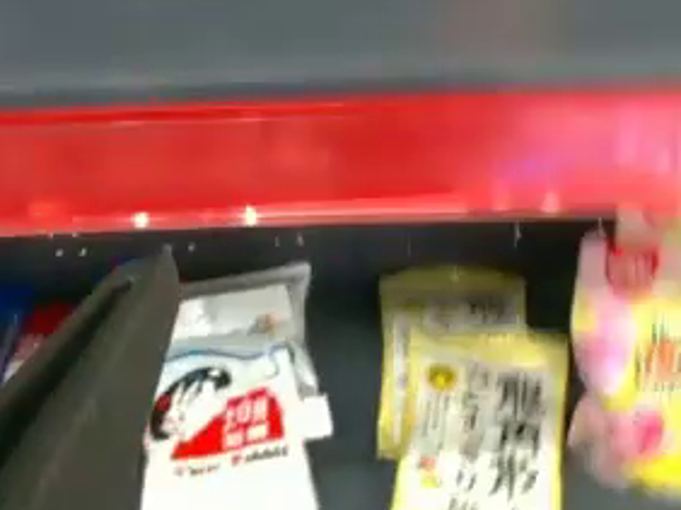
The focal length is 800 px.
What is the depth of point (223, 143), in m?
0.250
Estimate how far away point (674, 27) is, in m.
0.278
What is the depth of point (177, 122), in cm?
24.6
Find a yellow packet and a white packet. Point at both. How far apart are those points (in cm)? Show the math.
Yellow packet: at (476, 482), depth ≈ 59.8 cm
White packet: at (230, 496), depth ≈ 58.9 cm
Difference in the image plane ≈ 18.3 cm
Depth difference = 59.8 - 58.9 = 0.9 cm
Straight-line distance = √(difference in the image plane² + depth difference²) = √(18.3² + 0.9²) = 18.3 cm
